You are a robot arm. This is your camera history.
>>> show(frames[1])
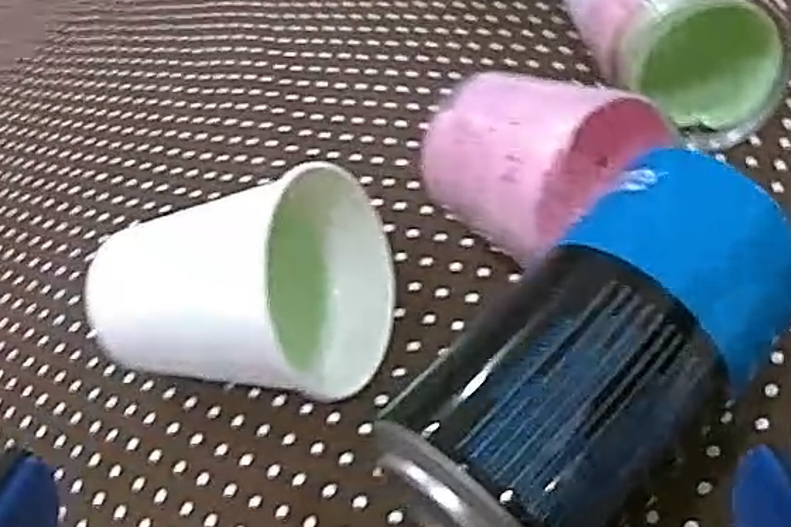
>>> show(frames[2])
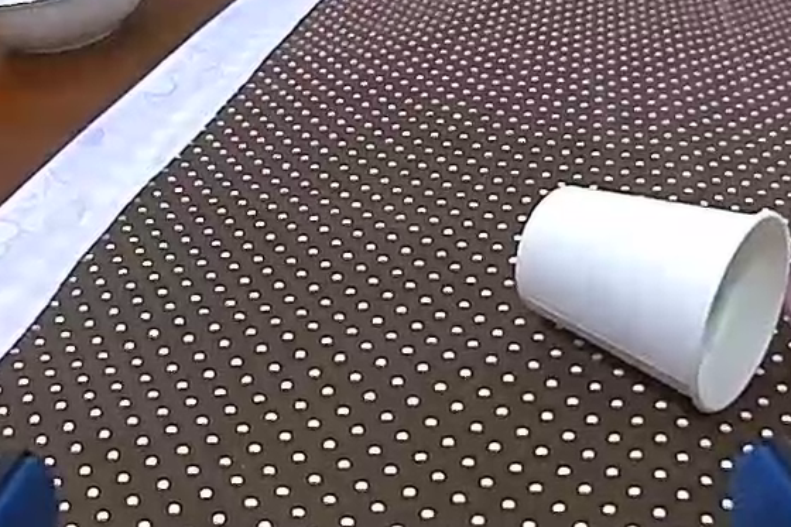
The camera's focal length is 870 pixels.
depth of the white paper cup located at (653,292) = 281 mm.
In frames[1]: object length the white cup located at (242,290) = 103 mm.
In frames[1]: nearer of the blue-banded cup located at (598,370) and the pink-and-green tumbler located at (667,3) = The blue-banded cup.
